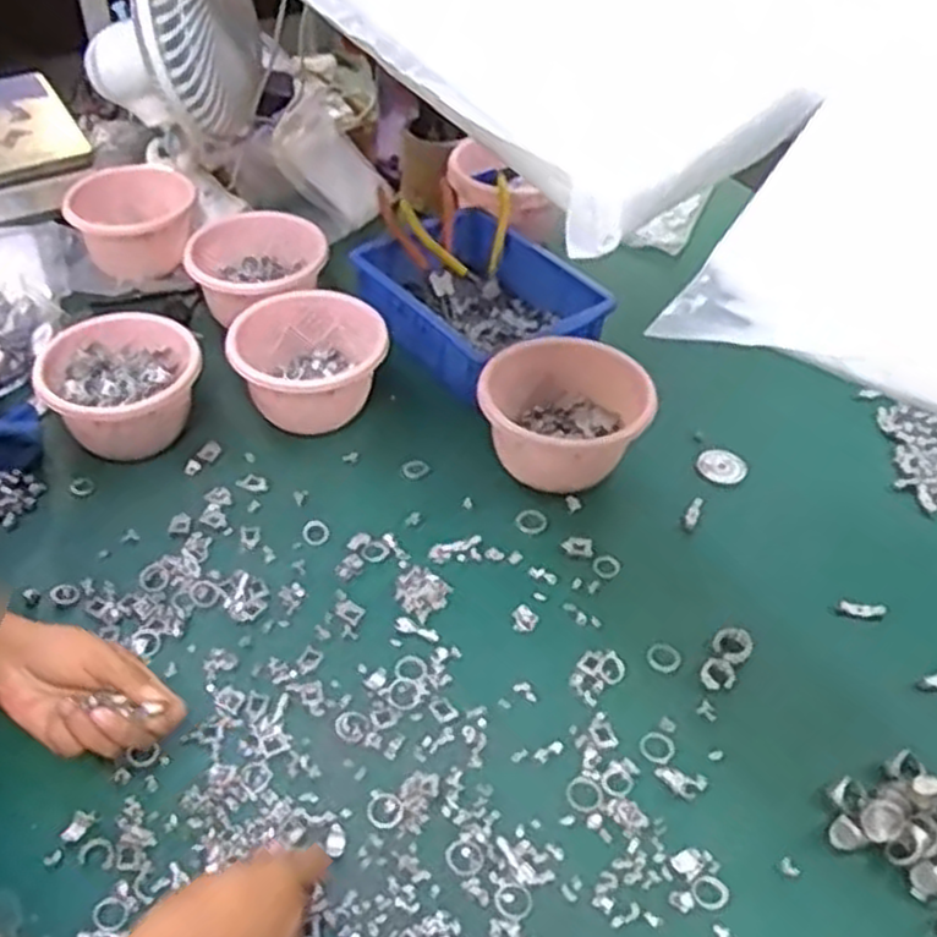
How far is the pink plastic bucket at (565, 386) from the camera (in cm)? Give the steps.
Endpoints: (477, 403), (659, 403)
Real size ~ 16.4 cm
Apparent size = 659 - 477 = 182 px
Focal length ~ 950 px
Distance from the camera = focal length * real size / apparent size = 950 * 16.4 / 182 = 85.6 cm
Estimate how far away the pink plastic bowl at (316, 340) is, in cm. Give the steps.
Endpoints: (224, 350), (389, 350)
Real size ~ 16.0 cm
Apparent size = 389 - 224 = 165 px
Distance from the camera = focal length * real size / apparent size = 950 * 16.0 / 165 = 92.1 cm
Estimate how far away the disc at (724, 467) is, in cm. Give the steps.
Endpoints: (694, 467), (748, 467)
Real size ~ 4.9 cm
Apparent size = 748 - 694 = 54 px
Distance from the camera = focal length * real size / apparent size = 950 * 4.9 / 54 = 86.2 cm
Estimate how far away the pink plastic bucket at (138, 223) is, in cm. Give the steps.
Endpoints: (62, 215), (198, 215)
Real size ~ 15.9 cm
Apparent size = 198 - 62 = 136 px
Distance from the camera = focal length * real size / apparent size = 950 * 15.9 / 136 = 111.1 cm
